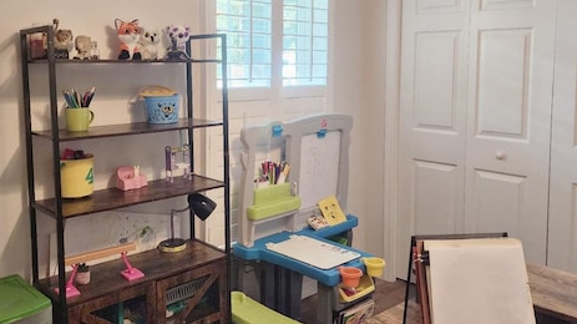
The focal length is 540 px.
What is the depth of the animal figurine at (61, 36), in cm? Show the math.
Edges: (57, 18), (58, 58)
Real size ≈ 14.9 cm
Size in pixels = √((58 - 57)² + (58 - 18)²) = 40 px
Depth = focal length · real size / size in pixels = 540 · 14.9 / 40 = 201.2 cm
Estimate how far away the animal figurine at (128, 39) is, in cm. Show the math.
Edges: (128, 21), (128, 60)
Real size ≈ 16.3 cm
Size in pixels = 60 - 21 = 39 px
Depth = focal length · real size / size in pixels = 540 · 16.3 / 39 = 225.7 cm
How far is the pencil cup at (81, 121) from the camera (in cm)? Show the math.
Edges: (65, 118), (94, 118)
Real size ≈ 11.5 cm
Size in pixels = 94 - 65 = 29 px
Depth = focal length · real size / size in pixels = 540 · 11.5 / 29 = 214.1 cm
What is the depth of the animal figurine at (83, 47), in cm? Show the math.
Edges: (83, 35), (83, 60)
Real size ≈ 9.8 cm
Size in pixels = 60 - 35 = 25 px
Depth = focal length · real size / size in pixels = 540 · 9.8 / 25 = 211.7 cm
